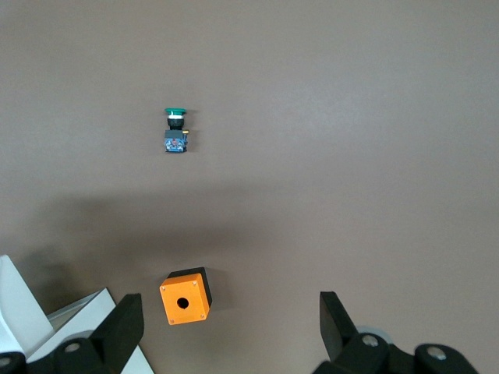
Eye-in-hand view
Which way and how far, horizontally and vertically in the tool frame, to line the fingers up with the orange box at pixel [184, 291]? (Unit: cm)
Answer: Shift 10.7cm to the left and 17.2cm down.
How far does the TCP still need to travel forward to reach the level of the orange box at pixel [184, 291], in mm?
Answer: 366mm.
